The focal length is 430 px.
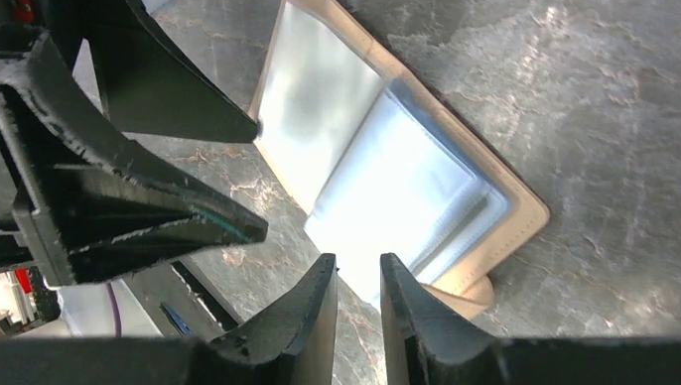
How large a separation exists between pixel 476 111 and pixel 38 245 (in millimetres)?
164

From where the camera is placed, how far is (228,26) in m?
0.262

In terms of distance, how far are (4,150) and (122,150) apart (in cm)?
3.6

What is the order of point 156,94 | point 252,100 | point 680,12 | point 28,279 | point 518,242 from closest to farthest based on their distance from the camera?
point 680,12 < point 518,242 < point 156,94 < point 252,100 < point 28,279

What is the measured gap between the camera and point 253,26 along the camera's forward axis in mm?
245

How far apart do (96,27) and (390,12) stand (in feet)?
0.417

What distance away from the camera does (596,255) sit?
14.3 centimetres

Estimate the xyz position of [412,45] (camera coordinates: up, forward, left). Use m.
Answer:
(0.060, 0.176, -0.030)

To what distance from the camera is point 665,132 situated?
0.122 meters

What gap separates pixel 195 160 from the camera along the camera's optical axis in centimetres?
33.6

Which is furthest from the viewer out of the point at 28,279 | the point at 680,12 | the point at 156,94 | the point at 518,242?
the point at 28,279

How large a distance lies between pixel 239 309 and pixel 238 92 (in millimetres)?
174

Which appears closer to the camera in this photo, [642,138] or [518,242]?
[642,138]

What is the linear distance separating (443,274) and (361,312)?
2.83 inches

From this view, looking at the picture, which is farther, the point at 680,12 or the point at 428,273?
the point at 428,273

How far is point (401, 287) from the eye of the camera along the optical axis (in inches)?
4.14

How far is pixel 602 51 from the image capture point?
0.129m

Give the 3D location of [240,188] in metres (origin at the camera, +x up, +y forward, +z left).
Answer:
(0.003, 0.298, 0.068)

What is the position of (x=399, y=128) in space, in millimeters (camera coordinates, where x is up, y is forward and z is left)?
(27, 182, -25)

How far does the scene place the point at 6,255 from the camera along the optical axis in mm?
435

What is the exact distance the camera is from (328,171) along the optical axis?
0.756 ft

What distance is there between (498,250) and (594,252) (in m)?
0.034
